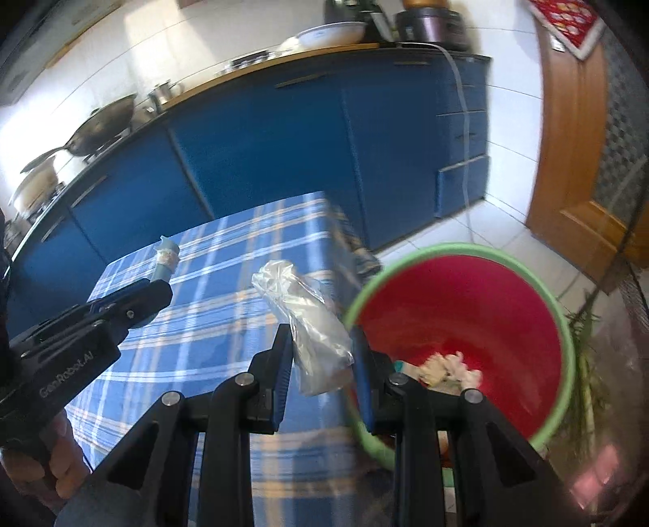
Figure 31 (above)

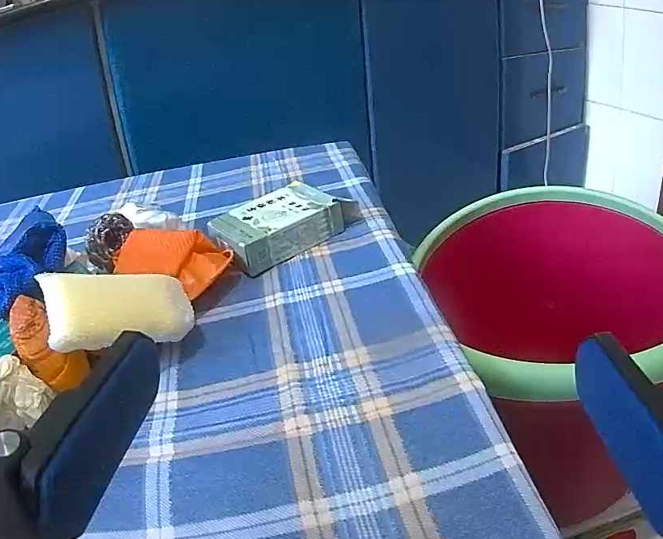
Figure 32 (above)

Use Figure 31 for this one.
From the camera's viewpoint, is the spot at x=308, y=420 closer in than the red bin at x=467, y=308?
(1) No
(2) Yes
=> 2
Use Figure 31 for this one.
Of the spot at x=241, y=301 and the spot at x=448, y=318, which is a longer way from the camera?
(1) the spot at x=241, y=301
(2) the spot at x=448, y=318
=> 2
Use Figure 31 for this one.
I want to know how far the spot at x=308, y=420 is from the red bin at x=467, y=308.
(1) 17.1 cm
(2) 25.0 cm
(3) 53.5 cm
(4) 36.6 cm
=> 2
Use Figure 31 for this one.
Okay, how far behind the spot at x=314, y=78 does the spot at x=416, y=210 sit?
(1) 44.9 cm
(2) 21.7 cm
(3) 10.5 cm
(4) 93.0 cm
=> 1
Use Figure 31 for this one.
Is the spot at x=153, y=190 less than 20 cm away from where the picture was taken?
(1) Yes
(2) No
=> 2
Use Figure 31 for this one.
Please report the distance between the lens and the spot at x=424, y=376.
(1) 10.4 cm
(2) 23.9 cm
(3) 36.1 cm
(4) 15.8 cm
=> 3
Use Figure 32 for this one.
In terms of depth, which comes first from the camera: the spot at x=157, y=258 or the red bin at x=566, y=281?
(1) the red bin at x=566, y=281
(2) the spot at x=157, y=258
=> 2
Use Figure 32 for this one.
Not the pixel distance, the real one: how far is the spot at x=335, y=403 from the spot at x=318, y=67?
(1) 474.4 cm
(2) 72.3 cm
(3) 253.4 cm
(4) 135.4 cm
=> 2
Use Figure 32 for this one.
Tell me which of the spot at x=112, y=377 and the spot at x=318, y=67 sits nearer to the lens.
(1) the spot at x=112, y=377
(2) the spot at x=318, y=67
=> 1
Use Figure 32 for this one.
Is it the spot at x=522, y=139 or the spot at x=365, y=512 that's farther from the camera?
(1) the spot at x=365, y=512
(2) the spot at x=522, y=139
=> 2
